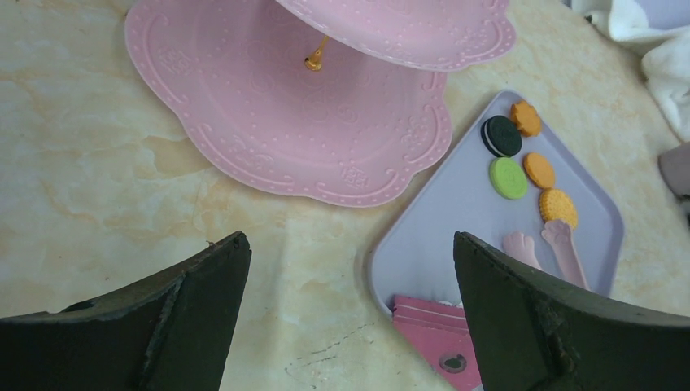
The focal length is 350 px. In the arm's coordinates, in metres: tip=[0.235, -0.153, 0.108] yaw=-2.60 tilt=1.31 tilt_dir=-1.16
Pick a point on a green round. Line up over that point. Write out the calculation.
Green round: pixel (506, 174)
Where the gripper would land: (285, 278)
Gap right in the picture ≈ 0.210 m
Gap up in the picture ≈ 0.116 m
Picture right, in the arm's axes = (cos(yaw), sin(yaw)) = (cos(-2.60), sin(-2.60)) = (-0.857, -0.516)
Picture up, in the arm's axes = (-sin(yaw), cos(yaw)) = (0.516, -0.857)
Move = gap right · picture right + gap up · picture up = 0.210 · (-0.857, -0.516) + 0.116 · (0.516, -0.857) = (-0.120, -0.208) m
Target = tip + move = (0.235, -0.153) + (-0.120, -0.208) = (0.115, -0.361) m
Distance to move = √((-0.120)² + (-0.208)²) = 0.240 m
Lined up already (within 0.02 m)? 0.240 ≥ 0.02, so no
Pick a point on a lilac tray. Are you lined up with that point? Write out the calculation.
Lilac tray: pixel (458, 204)
Where the gripper would land: (285, 278)
Gap right in the picture ≈ 0.150 m
Gap up in the picture ≈ 0.077 m
Picture right, in the arm's axes = (cos(yaw), sin(yaw)) = (cos(-2.60), sin(-2.60)) = (-0.857, -0.516)
Picture up, in the arm's axes = (-sin(yaw), cos(yaw)) = (0.516, -0.857)
Move = gap right · picture right + gap up · picture up = 0.150 · (-0.857, -0.516) + 0.077 · (0.516, -0.857) = (-0.089, -0.143) m
Target = tip + move = (0.235, -0.153) + (-0.089, -0.143) = (0.146, -0.296) m
Distance to move = √((-0.089)² + (-0.143)²) = 0.168 m
Lined up (within 0.02 m)? 0.168 ≥ 0.02, so no
